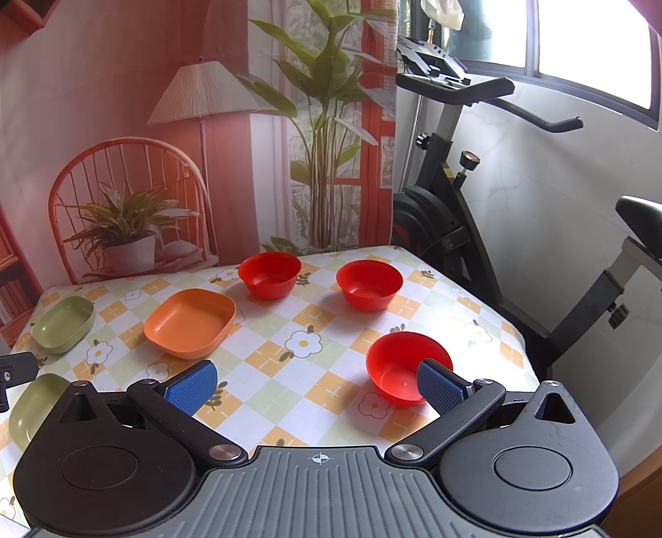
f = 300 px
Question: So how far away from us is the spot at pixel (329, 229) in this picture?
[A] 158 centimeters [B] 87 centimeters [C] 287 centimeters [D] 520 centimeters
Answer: B

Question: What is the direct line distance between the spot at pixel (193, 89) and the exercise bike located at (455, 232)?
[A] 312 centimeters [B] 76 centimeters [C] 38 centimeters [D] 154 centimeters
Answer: B

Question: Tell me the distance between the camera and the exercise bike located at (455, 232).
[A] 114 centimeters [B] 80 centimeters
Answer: B

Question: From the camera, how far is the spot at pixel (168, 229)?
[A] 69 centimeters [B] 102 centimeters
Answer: A

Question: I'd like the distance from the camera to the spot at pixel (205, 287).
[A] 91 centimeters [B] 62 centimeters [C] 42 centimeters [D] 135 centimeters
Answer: B

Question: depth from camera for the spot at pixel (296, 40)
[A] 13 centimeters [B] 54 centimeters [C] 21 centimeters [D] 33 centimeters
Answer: B

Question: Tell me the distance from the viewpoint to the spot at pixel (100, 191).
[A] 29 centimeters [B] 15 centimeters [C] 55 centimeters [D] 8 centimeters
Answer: C

